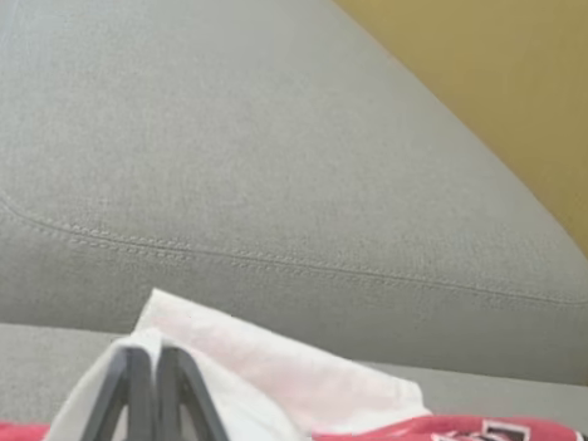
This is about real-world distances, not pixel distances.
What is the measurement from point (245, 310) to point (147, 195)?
104 millimetres

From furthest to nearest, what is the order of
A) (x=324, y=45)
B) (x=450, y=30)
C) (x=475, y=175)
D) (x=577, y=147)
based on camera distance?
(x=450, y=30)
(x=324, y=45)
(x=577, y=147)
(x=475, y=175)

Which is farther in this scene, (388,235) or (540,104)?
(540,104)

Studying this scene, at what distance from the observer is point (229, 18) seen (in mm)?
767

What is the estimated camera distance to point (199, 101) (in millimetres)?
530

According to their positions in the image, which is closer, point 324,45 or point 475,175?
point 475,175

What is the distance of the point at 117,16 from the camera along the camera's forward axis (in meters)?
0.660

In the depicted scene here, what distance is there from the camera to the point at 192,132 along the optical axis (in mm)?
485

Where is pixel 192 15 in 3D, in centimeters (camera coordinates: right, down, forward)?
(-11.7, -23.3, 73.1)

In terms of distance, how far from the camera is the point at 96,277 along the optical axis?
0.380 metres

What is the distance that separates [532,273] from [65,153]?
0.378 meters

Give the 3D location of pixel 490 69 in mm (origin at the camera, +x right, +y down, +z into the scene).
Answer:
(233, -181, 858)

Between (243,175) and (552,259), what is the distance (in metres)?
0.282

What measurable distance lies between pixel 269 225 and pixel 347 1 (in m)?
0.915

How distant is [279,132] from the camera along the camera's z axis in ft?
1.745

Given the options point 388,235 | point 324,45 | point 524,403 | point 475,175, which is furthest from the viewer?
point 324,45

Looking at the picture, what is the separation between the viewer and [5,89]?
19.23 inches

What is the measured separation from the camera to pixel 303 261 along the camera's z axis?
0.444 m

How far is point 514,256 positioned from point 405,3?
64.3 cm

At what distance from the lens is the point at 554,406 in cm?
36.5

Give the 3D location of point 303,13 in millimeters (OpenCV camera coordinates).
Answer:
(7, -293, 951)

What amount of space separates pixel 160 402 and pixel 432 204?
475 mm
